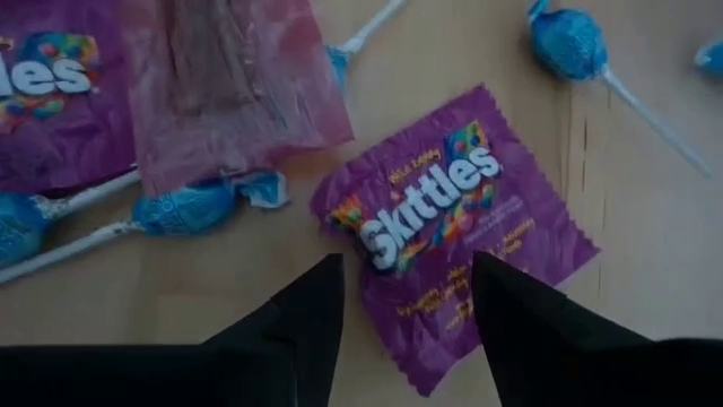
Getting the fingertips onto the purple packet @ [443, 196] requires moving 1.4 centimeters right, 1.7 centimeters up and 1.6 centimeters forward.
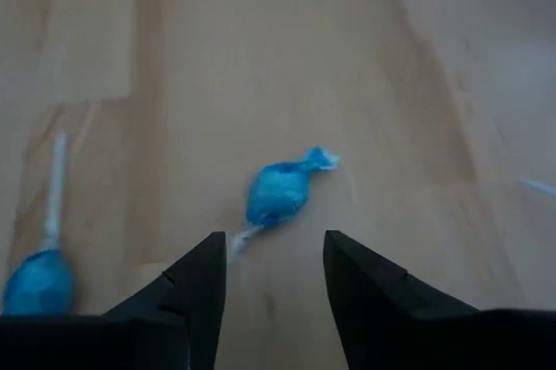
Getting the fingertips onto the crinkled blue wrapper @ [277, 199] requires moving 0.4 centimeters right, 0.9 centimeters up and 1.5 centimeters forward.
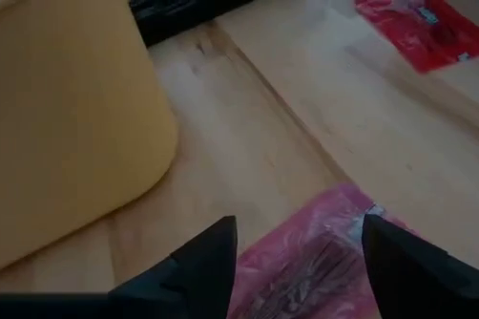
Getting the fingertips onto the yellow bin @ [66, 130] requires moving 9.4 centimeters left, 2.7 centimeters up and 3.3 centimeters forward.
